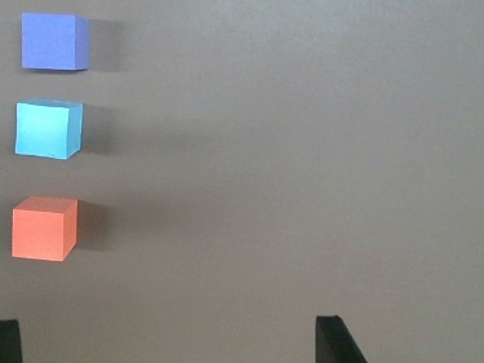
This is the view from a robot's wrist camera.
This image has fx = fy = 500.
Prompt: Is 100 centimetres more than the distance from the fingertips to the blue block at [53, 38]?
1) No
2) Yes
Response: 2

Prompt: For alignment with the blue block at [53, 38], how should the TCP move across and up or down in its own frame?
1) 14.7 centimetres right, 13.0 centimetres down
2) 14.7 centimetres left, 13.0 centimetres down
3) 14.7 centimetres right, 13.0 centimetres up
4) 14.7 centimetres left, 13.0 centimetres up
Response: 4

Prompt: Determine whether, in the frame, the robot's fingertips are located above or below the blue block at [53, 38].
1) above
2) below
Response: 2

